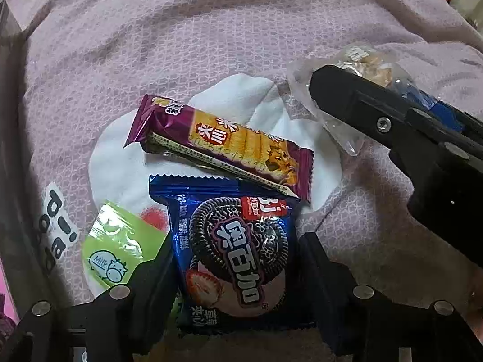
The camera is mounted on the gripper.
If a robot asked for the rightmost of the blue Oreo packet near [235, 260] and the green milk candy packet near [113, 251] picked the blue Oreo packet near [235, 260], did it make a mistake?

no

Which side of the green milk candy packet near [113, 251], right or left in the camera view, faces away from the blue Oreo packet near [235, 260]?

left

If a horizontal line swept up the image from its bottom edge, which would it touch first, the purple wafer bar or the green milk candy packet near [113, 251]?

the green milk candy packet

